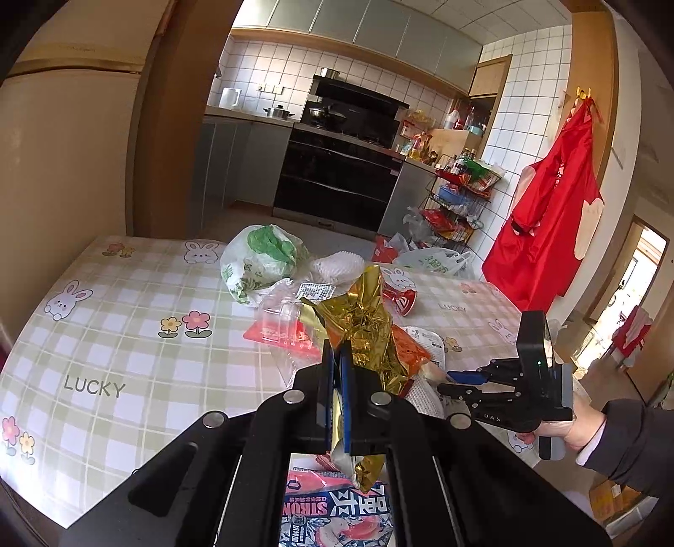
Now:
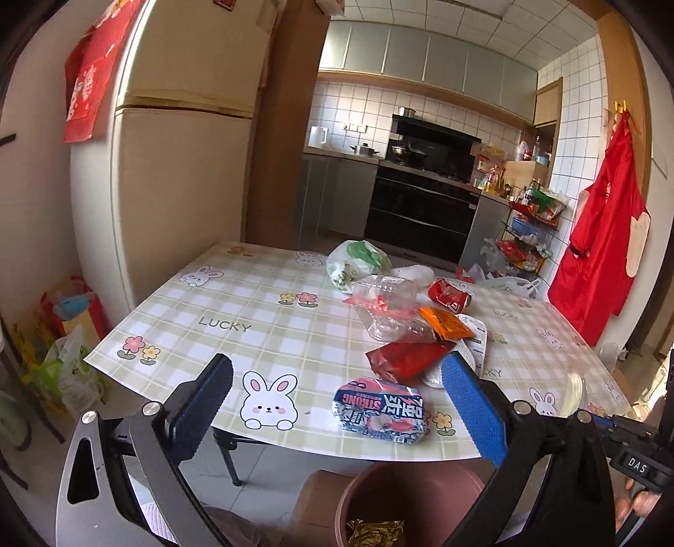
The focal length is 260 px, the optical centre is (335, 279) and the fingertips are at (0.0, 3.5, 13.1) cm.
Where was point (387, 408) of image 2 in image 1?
[337, 509]
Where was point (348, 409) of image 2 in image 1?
[284, 523]
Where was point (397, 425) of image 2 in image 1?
[357, 530]
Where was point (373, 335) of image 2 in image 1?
[287, 381]
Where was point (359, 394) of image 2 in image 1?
[294, 498]
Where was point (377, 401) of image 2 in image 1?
[321, 502]
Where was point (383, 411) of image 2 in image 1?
[333, 514]
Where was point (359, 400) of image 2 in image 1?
[296, 507]
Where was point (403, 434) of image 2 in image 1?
[368, 542]
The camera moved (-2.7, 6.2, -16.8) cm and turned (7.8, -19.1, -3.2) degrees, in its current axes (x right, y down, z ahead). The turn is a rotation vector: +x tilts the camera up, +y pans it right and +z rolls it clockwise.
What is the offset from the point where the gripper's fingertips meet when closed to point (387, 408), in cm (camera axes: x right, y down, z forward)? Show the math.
In image 1: (337, 509)
Lens distortion: too large to triangulate
Estimated depth ≈ 29.3 cm
Right of the camera ≈ 6.6 cm
Down from the camera ≈ 16.2 cm
From the fingertips = (right, down, depth) - fingertips = (6.6, 16.2, 29.3) - (0.0, 3.5, 13.1) = (6.6, 12.7, 16.2) cm
Between the fingers? no
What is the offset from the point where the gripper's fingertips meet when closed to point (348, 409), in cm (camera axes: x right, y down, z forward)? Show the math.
In image 1: (284, 523)
Lens distortion: too large to triangulate
Estimated depth ≈ 28.7 cm
Right of the camera ≈ 1.6 cm
Down from the camera ≈ 15.7 cm
From the fingertips = (right, down, depth) - fingertips = (1.6, 15.7, 28.7) - (0.0, 3.5, 13.1) = (1.6, 12.2, 15.6) cm
Between the fingers? no
